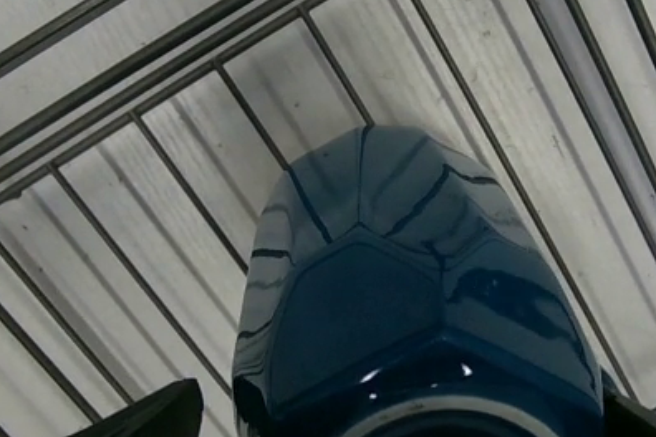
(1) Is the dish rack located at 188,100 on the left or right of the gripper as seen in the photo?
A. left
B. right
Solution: A
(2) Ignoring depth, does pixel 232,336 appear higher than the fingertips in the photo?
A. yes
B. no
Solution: B
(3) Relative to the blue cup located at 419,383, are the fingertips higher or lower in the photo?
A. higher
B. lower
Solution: A
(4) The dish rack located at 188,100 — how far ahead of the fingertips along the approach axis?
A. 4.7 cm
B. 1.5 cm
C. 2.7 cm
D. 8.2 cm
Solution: D
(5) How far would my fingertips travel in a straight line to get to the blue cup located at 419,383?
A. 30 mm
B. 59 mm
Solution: B
